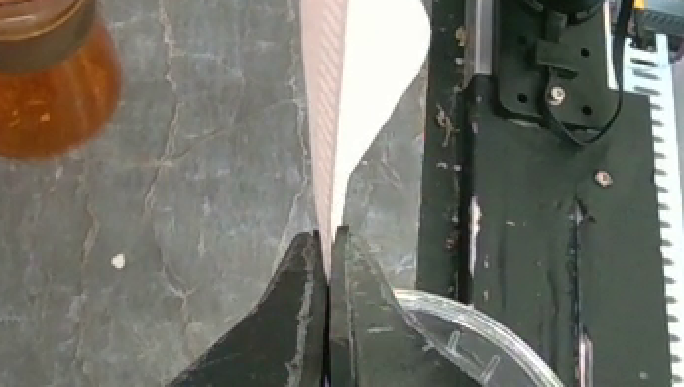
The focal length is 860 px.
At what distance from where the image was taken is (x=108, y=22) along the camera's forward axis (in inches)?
18.25

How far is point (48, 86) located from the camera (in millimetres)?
375

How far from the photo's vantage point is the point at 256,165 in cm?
45.3

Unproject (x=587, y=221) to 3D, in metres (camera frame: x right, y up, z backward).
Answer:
(0.137, -0.015, -0.479)

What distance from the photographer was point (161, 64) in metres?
0.462

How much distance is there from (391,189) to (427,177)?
0.094ft

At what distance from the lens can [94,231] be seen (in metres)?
0.422

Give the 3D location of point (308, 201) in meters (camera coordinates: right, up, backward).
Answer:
(-0.018, -0.004, -0.452)

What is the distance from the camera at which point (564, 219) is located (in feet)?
1.566

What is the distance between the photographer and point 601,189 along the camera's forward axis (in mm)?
488

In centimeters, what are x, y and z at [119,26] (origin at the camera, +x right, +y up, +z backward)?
(-12.2, 9.2, -46.5)

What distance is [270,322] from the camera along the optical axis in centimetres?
10.1

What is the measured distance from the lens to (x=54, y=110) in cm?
39.6

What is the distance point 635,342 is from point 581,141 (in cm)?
11.5
